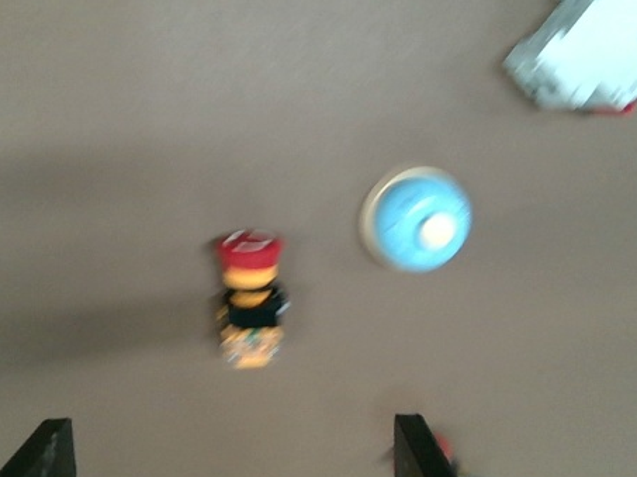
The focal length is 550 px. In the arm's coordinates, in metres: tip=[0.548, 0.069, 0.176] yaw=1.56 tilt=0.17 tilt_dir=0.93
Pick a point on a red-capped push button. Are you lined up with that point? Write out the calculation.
Red-capped push button: at (249, 301)
Going straight down, the gripper lands at: (210, 263)
Gap right in the picture ~ 0.020 m
Gap up in the picture ~ -0.018 m
Picture right, in the arm's axes = (cos(yaw), sin(yaw)) = (cos(1.56), sin(1.56)) = (0.011, 1.000)
Picture up, in the arm's axes = (-sin(yaw), cos(yaw)) = (-1.000, 0.011)
Move = gap right * picture right + gap up * picture up = 0.020 * (0.011, 1.000) + (-0.018) * (-1.000, 0.011) = (0.018, 0.020) m
New position = tip + move = (0.548, 0.069) + (0.018, 0.020) = (0.566, 0.089) m
Length of the move = sqrt(0.018**2 + 0.020**2) = 0.027 m
Lined up (within 0.02 m)? 0.027 >= 0.02, so no
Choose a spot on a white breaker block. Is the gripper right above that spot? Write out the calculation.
White breaker block: at (591, 35)
Going straight down, the gripper lands at: (210, 263)
Gap right in the picture ~ 0.221 m
Gap up in the picture ~ 0.132 m
Picture right, in the arm's axes = (cos(yaw), sin(yaw)) = (cos(1.56), sin(1.56)) = (0.011, 1.000)
Picture up, in the arm's axes = (-sin(yaw), cos(yaw)) = (-1.000, 0.011)
Move = gap right * picture right + gap up * picture up = 0.221 * (0.011, 1.000) + 0.132 * (-1.000, 0.011) = (-0.130, 0.222) m
New position = tip + move = (0.548, 0.069) + (-0.130, 0.222) = (0.418, 0.291) m
Length of the move = sqrt((-0.130)**2 + 0.222**2) = 0.257 m
Lined up (within 0.02 m)? 0.257 >= 0.02, so no
